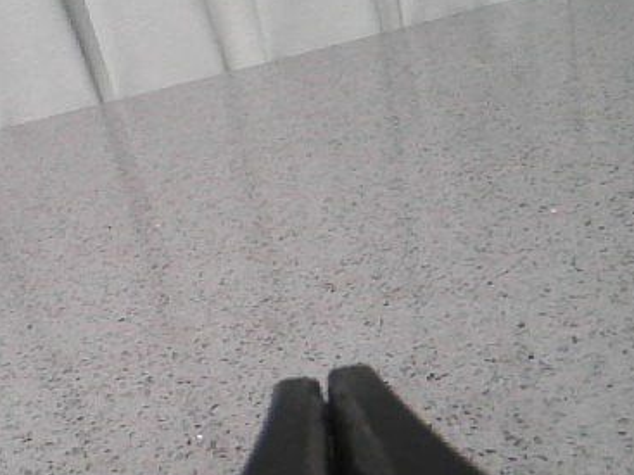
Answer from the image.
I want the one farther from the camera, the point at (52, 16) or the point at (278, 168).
the point at (52, 16)
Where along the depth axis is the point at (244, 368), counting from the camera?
about 31.3 centimeters
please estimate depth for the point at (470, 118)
about 50.4 centimeters
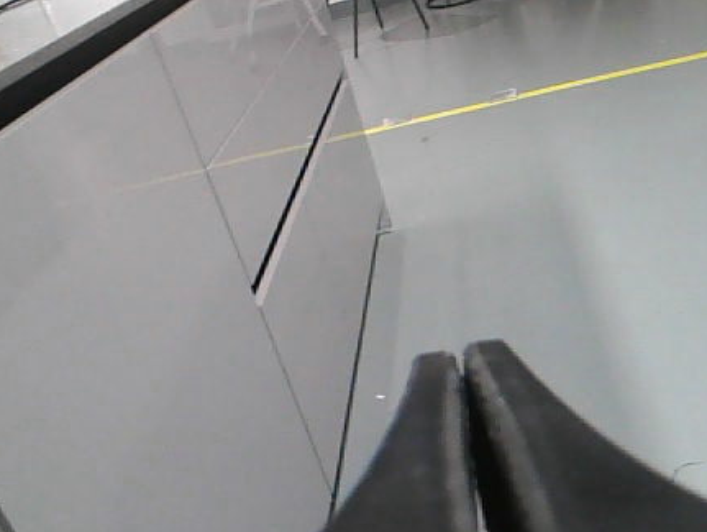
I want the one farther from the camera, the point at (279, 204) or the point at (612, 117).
the point at (612, 117)
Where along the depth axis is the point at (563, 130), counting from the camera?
about 258.0 centimeters
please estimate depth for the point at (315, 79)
about 173.1 centimeters
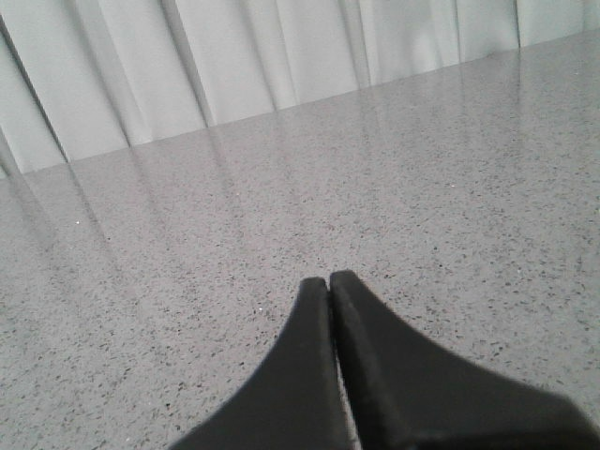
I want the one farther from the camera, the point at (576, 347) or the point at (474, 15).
the point at (474, 15)
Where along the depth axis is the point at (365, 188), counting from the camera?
about 40.2 centimeters
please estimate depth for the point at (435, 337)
about 23.2 centimeters
